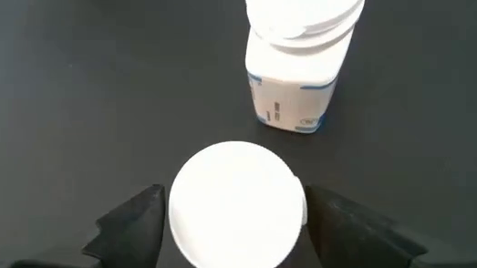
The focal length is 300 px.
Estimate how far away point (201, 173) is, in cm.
10.4
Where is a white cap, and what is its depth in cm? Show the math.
Location: (236, 199)
Endpoints: (186, 162), (284, 259)
Size in pixels = √((284 - 186)² + (259 - 162)²) = 138 px
True size ≈ 4.5 cm
Distance from the camera = focal length × true size / size in pixels = 300 × 4.5 / 138 = 9.8 cm
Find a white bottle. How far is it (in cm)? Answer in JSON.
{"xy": [304, 13], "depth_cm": 9.0}
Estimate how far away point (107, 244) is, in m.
0.064
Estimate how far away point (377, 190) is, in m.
0.148
